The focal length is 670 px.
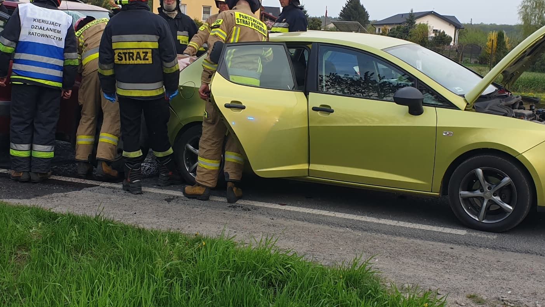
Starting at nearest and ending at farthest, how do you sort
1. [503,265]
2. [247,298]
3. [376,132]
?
[247,298], [503,265], [376,132]

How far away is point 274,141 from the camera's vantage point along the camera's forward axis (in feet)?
19.9

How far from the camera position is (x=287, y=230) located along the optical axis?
18.1 ft

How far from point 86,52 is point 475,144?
4.11m

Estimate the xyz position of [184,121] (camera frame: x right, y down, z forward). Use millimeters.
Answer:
(-903, -328, 6799)

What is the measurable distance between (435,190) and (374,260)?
122 centimetres

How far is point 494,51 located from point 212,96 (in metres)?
17.1

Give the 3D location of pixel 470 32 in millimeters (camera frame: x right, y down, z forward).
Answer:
(17338, -10573, 58082)

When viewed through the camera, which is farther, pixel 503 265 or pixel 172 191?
pixel 172 191

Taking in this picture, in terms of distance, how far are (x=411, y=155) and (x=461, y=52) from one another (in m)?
18.8

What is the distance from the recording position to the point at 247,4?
22.4 ft

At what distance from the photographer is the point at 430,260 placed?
485 centimetres

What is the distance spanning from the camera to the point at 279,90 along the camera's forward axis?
20.3ft

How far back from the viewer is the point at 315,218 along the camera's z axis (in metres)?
5.95

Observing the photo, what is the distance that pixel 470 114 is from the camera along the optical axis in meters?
5.58

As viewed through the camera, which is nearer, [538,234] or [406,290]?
[406,290]

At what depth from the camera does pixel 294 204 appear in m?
6.40

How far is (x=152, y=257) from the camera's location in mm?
4258

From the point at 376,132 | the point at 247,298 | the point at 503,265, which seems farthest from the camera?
the point at 376,132

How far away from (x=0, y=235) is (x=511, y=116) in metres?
4.13

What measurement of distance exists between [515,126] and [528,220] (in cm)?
104

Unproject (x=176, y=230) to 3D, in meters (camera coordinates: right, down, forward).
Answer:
(-0.75, 0.60, 5.19)

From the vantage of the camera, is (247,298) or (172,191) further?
(172,191)
